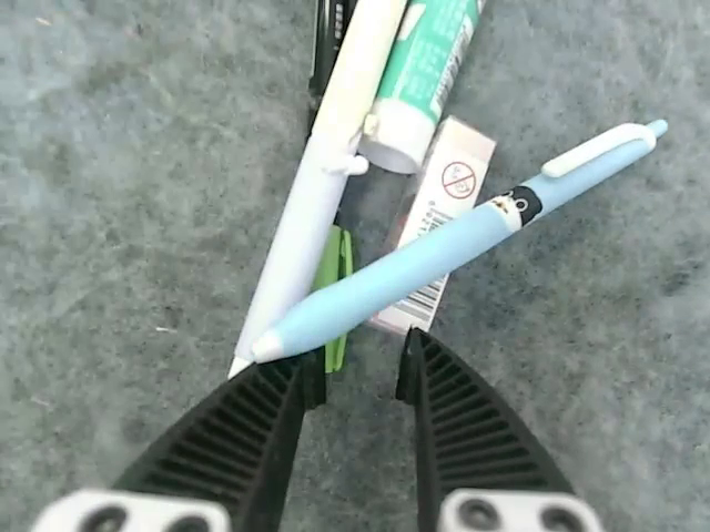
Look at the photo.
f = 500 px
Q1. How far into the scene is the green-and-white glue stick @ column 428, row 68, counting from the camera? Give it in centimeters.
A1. Around 12.5 cm.

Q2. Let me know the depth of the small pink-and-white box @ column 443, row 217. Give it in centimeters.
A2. That's 12.7 cm.

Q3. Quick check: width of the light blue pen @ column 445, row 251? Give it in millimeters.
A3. Roughly 11 mm.

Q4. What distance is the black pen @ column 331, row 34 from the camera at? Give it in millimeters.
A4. Somewhere near 130 mm.

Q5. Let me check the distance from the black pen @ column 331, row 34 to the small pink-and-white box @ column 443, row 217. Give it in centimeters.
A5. That's roughly 5.6 cm.

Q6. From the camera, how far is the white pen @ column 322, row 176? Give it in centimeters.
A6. Close to 11.7 cm.

